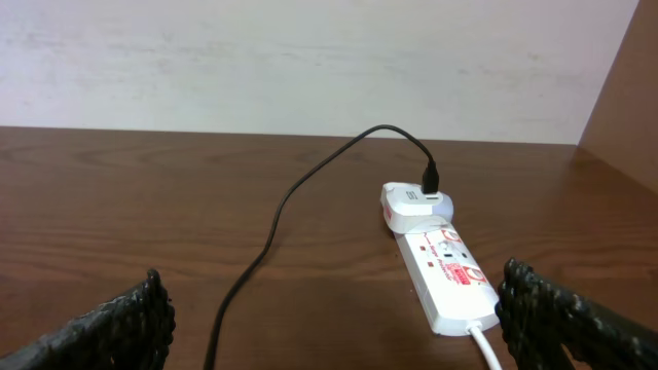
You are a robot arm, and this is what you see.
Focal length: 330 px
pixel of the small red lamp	No small red lamp visible.
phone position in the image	Phone not visible.
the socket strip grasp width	6.2 cm.
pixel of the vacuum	Can't see any vacuum.
